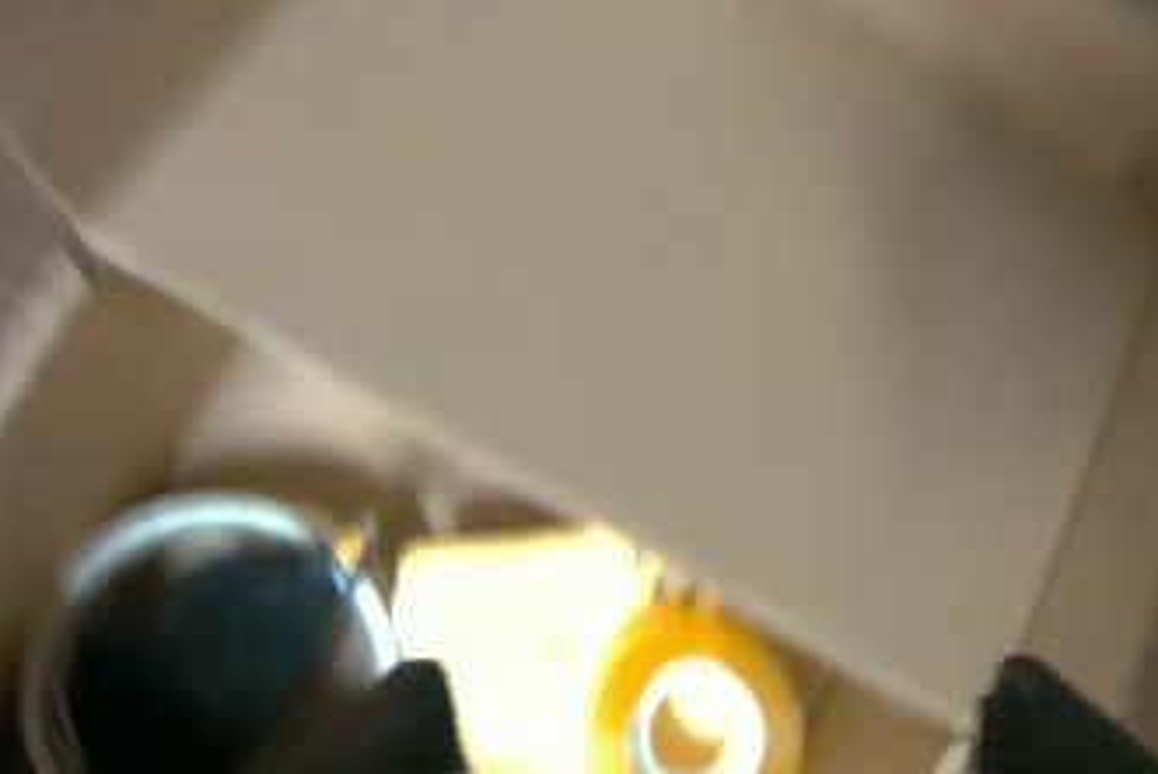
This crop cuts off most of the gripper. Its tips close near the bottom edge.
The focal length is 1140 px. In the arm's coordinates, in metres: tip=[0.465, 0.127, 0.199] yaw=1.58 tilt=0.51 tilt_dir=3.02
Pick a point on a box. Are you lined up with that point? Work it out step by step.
Box: at (659, 183)
Where the gripper would land: (666, 568)
Offset right in the picture ≈ -0.002 m
Offset up in the picture ≈ 0.076 m
Picture right, in the arm's axes = (cos(yaw), sin(yaw)) = (cos(1.58), sin(1.58)) = (-0.009, 1.000)
Picture up, in the arm's axes = (-sin(yaw), cos(yaw)) = (-1.000, -0.009)
Move = offset right × picture right + offset up × picture up = -0.002 × (-0.009, 1.000) + 0.076 × (-1.000, -0.009) = (-0.076, -0.003) m
Goal = tip + move = (0.465, 0.127) + (-0.076, -0.003) = (0.389, 0.124) m
Length of the move = √((-0.076)² + (-0.003)²) = 0.076 m
Lined up (within 0.02 m)? 0.076 ≥ 0.02, so no
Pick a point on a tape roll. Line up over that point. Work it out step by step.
Tape roll: at (697, 705)
Where the gripper would land: (666, 568)
Offset right in the picture ≈ 0.010 m
Offset up in the picture ≈ -0.040 m
Picture right, in the arm's axes = (cos(yaw), sin(yaw)) = (cos(1.58), sin(1.58)) = (-0.009, 1.000)
Picture up, in the arm's axes = (-sin(yaw), cos(yaw)) = (-1.000, -0.009)
Move = offset right × picture right + offset up × picture up = 0.010 × (-0.009, 1.000) + (-0.040) × (-1.000, -0.009) = (0.040, 0.010) m
Goal = tip + move = (0.465, 0.127) + (0.040, 0.010) = (0.505, 0.137) m
Length of the move = √(0.040² + 0.010²) = 0.041 m
Lined up before moving (within 0.02 m)? 0.041 ≥ 0.02, so no
